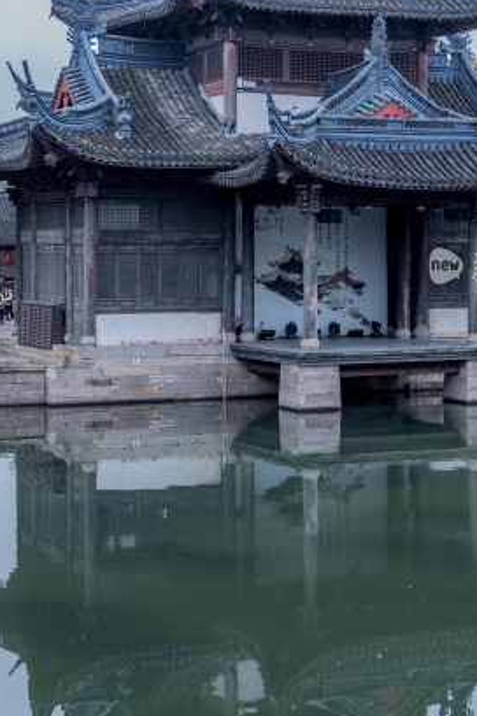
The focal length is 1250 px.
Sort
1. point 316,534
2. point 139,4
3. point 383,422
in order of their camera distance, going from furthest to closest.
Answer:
point 139,4, point 383,422, point 316,534

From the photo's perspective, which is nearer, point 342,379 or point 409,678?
point 409,678

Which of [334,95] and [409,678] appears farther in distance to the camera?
[334,95]

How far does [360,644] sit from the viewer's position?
32.2ft

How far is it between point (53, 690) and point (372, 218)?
17.0m

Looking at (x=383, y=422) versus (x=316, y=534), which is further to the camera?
(x=383, y=422)

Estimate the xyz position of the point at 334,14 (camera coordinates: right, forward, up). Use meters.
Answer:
(1.80, 23.04, 6.44)

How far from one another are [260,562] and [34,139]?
11.2 metres

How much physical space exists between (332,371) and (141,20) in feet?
28.5

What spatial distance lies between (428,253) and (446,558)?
12.5 meters

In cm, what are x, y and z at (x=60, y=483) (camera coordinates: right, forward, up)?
(-222, 1571, -156)

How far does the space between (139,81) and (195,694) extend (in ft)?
56.7

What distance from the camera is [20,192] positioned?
25.2 metres

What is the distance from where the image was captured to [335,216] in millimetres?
24316

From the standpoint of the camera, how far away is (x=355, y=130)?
849 inches

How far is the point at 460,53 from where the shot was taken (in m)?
26.0

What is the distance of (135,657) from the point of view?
951 cm

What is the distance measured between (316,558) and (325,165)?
370 inches

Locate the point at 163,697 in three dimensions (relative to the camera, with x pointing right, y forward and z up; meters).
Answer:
(-0.52, 8.82, -2.34)

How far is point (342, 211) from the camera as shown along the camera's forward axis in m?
24.3

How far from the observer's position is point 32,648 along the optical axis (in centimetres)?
979

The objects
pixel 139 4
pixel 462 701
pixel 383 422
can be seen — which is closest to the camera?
pixel 462 701

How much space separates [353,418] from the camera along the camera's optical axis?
845 inches
